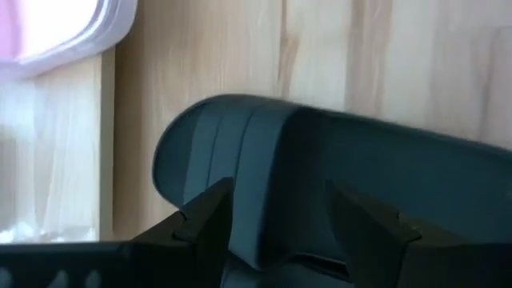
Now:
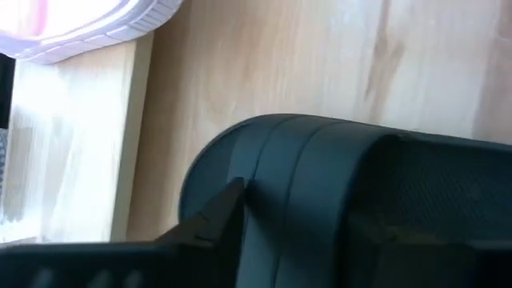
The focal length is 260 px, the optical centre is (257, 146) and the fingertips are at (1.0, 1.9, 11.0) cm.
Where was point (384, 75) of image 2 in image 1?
[288, 63]
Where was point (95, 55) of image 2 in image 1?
[67, 68]
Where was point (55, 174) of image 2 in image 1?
[43, 175]
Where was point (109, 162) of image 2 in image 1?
[90, 155]
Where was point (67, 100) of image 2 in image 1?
[47, 108]
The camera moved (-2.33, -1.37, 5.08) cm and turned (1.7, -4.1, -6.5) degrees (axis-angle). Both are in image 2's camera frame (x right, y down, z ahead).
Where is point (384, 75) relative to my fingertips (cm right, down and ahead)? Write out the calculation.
Match in image 1: (288, 63)
Lens distortion: small
Without the rotation = (288, 63) rotated by (-1.7, 4.1, 6.5) degrees = (316, 76)
Shift in x = 316 - 384 = -68 px
Pixels from centre = 316 - 257 = 59 px
Depth = (focal length · move right - pixels from centre · move ahead) / shift = (260 · (-2.33) - 59 · 5.08) / (-68) = (-605.8 - 299.72) / (-68) = -905.52 / (-68) = 13.3 cm
Right of the camera = (x - centre x) · depth / focal length = (384 - 257) · 13.3 / 260 = 6.5 cm
Down from the camera = (y - centre y) · depth / focal length = (75 - 146) · 13.3 / 260 = -3.6 cm
Offset = (right, down, depth) - fingertips = (6.5, -3.6, 13.3) - (1.0, 1.9, 11.0) = (5.5, -5.5, 2.3) cm
Between the fingers? no
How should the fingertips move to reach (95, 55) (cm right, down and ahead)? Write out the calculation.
Match in image 1: (67, 68)
Lens distortion: small, but there's too little parallax to triangulate reliably
Estimated depth ≈ 18.9 cm
Right of the camera ≈ -12.0 cm
Down from the camera ≈ -6.7 cm
Offset = (right, down, depth) - fingertips = (-12.0, -6.7, 18.9) - (1.0, 1.9, 11.0) = (-13.0, -8.6, 7.9) cm
Between the fingers? no
